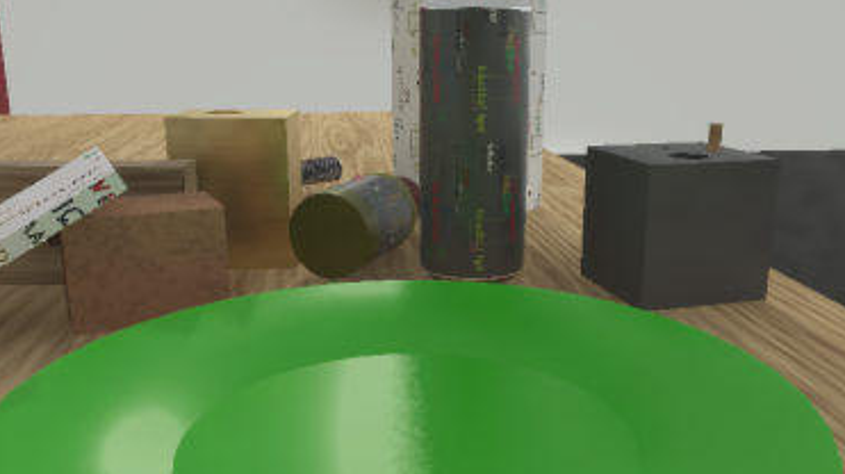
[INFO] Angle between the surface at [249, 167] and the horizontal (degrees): 90
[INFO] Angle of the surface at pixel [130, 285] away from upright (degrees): 0
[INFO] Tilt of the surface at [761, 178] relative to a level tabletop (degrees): 90
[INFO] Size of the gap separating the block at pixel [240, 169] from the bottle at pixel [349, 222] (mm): 5
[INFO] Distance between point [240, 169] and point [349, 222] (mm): 65
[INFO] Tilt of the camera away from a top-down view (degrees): 76
